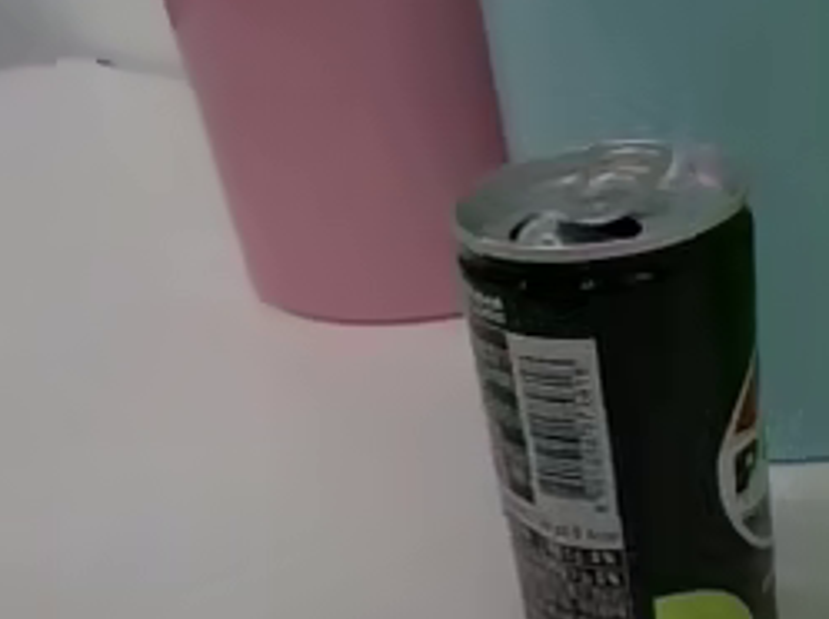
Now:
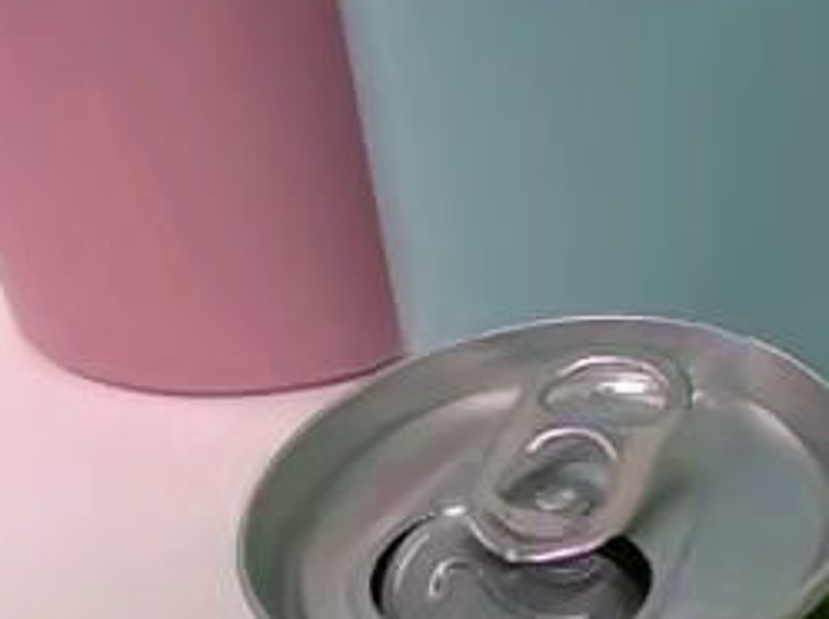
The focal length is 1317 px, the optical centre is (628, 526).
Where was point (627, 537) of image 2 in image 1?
[631, 217]
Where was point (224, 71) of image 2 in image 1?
[406, 87]
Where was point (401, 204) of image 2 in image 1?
[521, 147]
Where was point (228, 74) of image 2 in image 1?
[408, 89]
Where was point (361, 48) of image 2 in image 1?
[496, 48]
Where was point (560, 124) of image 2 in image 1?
[612, 75]
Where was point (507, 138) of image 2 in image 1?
[582, 88]
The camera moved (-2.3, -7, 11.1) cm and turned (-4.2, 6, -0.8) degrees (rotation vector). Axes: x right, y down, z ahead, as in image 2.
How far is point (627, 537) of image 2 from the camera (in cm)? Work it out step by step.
Match in image 1: (631, 217)
Lens distortion: small
Corrected for the turn = (631, 217) rotated by (4.2, -6, 0.8) degrees = (496, 110)
Shift in y = 110 - 537 = -427 px
Pixels from centre = 110 - 526 = -416 px
Depth = (focal length × move down - pixels from centre × move ahead) / shift = (1317 × (-7) - (-416) × 11.1) / (-427) = (-9219 - (-4617.6)) / (-427) = -4601.4 / (-427) = 10.8 cm
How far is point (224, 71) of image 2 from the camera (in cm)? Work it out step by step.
Match in image 1: (406, 87)
Lens distortion: small
Corrected for the turn = (406, 87) rotated by (4.2, -6, 0.8) degrees = (260, -40)
Shift in y = -40 - 71 = -111 px
Pixels from centre = -40 - 526 = -566 px
Depth = (focal length × move down - pixels from centre × move ahead) / shift = (1317 × (-7) - (-566) × 11.1) / (-111) = (-9219 - (-6282.6)) / (-111) = -2936.4 / (-111) = 26.5 cm
